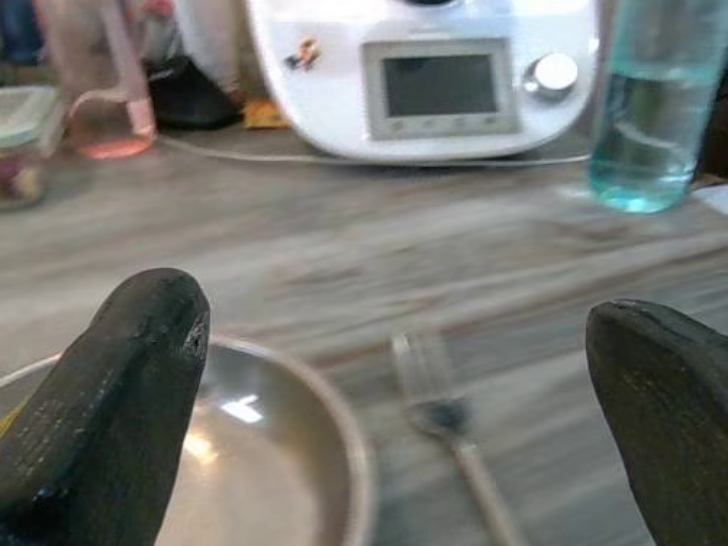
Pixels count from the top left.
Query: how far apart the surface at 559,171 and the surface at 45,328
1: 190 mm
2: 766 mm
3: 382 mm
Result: 3: 382 mm
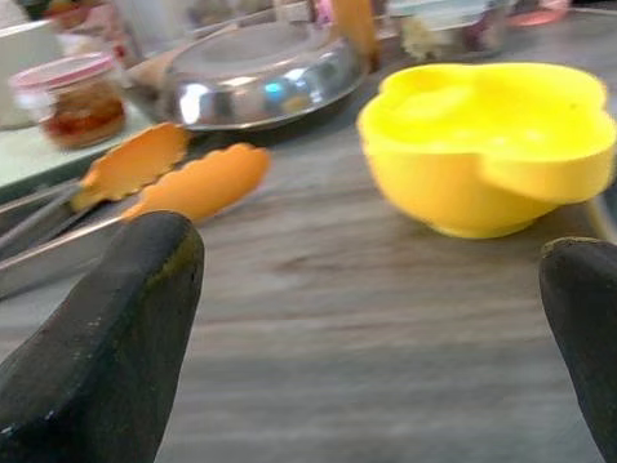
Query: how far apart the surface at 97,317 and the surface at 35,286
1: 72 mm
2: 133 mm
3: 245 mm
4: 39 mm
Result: 3: 245 mm
